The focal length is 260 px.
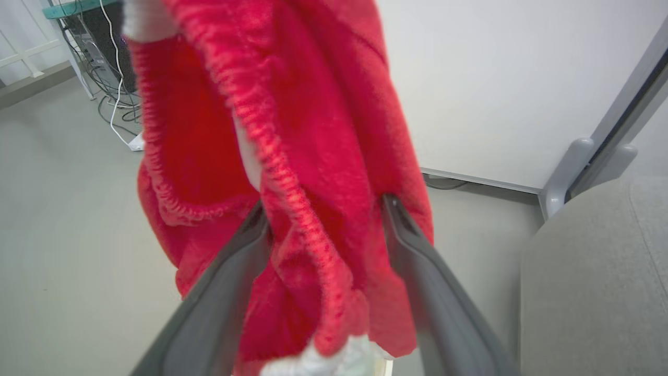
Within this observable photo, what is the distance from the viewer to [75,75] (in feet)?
6.36

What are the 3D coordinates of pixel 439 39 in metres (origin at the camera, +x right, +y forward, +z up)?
(0.217, 0.499, 0.294)

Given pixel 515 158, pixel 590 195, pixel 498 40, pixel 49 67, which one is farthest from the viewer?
pixel 49 67

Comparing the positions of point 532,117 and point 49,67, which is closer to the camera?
point 532,117

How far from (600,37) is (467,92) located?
225mm

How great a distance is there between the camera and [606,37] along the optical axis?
0.40m

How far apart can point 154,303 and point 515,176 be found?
0.94 meters

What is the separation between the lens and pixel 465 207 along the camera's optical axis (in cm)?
71.1

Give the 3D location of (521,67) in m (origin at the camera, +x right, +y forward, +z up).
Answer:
(0.368, 0.476, 0.231)

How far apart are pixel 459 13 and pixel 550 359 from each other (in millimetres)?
556

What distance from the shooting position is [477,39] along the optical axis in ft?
1.56

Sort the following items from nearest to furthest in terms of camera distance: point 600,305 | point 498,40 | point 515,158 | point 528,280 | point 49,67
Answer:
point 600,305
point 528,280
point 498,40
point 515,158
point 49,67

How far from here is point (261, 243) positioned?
8.4cm

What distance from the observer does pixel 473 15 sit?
1.484 ft

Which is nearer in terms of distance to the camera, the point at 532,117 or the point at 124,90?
the point at 532,117

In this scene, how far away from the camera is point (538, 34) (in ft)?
1.42

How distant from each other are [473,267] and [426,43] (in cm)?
50.8

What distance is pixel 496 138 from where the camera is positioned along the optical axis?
58.8cm

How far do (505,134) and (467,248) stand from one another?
0.28m

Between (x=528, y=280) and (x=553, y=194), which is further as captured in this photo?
(x=553, y=194)

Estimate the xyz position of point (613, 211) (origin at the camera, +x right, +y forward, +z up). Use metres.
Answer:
(0.347, 0.292, -0.031)

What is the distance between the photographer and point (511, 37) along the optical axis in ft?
1.48

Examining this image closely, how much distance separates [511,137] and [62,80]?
114.50 inches
